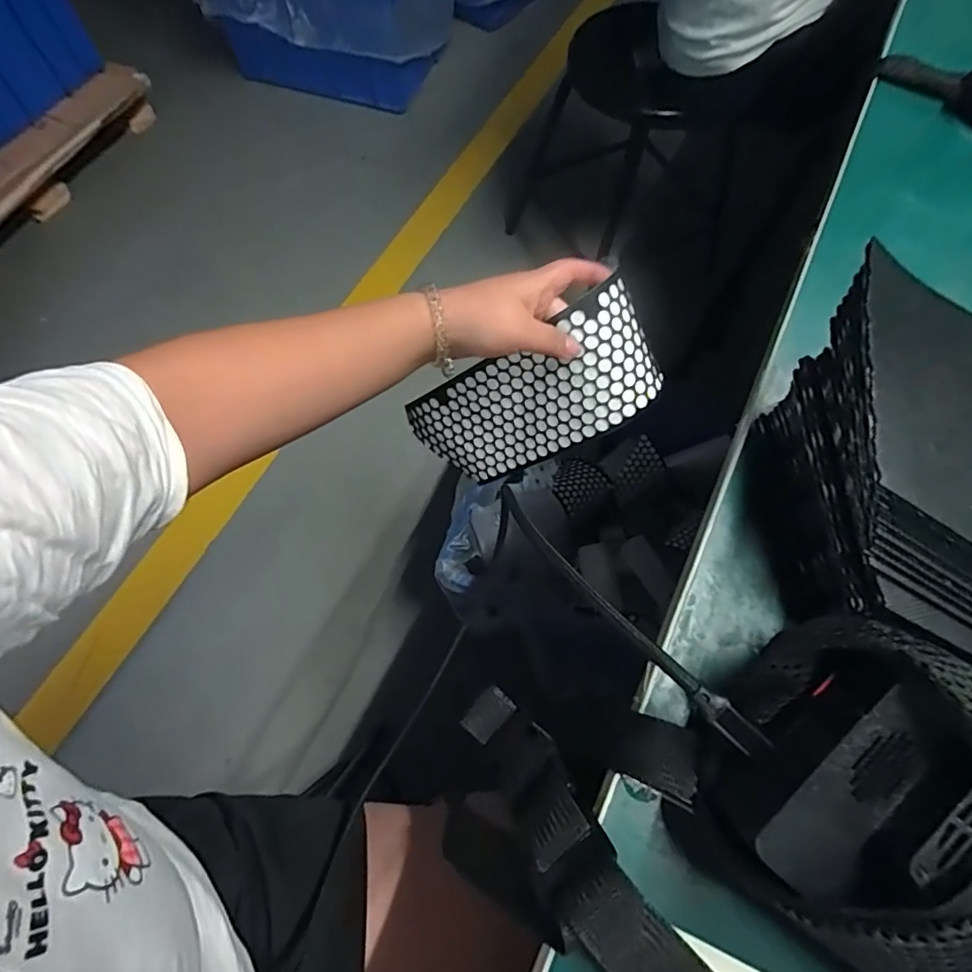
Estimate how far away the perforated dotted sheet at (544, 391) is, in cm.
45.5
